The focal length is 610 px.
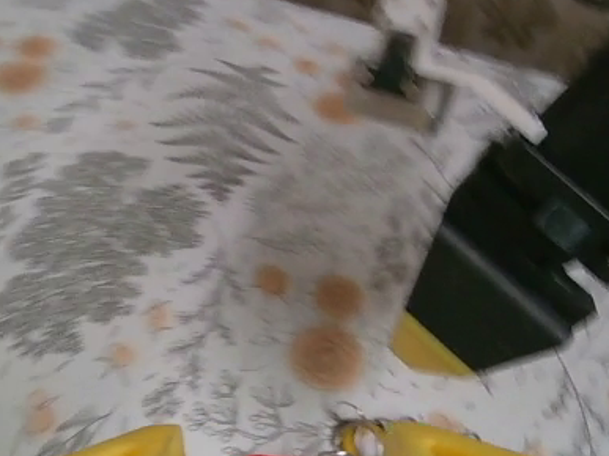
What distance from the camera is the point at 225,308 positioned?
33.2cm

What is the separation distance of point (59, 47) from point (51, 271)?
22.2 cm

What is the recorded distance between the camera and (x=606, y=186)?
21.4cm

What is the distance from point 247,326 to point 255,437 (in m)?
0.062

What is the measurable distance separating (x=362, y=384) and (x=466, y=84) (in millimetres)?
162

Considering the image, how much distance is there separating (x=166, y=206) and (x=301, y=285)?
9.8 centimetres

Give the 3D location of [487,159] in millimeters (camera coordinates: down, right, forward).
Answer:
(-24, 63, 216)

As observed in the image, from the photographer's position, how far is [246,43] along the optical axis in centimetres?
51.1

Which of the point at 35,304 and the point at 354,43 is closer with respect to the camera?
the point at 35,304

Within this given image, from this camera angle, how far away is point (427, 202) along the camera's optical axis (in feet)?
1.357

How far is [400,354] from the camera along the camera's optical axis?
0.814 ft

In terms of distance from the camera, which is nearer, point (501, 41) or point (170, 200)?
point (170, 200)

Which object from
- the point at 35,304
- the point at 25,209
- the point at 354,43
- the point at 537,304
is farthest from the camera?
the point at 354,43

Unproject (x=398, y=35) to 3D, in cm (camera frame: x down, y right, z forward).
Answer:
(-7.0, 3.4, 22.4)

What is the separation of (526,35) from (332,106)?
0.229 m

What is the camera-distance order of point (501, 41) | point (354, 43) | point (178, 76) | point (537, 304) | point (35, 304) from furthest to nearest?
point (501, 41), point (354, 43), point (178, 76), point (35, 304), point (537, 304)

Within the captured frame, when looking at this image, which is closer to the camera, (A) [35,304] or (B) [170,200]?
(A) [35,304]

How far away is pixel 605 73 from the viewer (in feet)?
0.705

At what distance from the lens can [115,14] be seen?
51.2 centimetres

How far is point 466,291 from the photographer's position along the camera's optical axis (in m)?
0.216

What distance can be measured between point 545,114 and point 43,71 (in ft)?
1.194

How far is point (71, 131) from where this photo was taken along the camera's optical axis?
407 millimetres

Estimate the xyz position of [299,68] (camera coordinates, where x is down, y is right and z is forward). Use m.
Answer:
(-0.129, -0.004, 0.497)
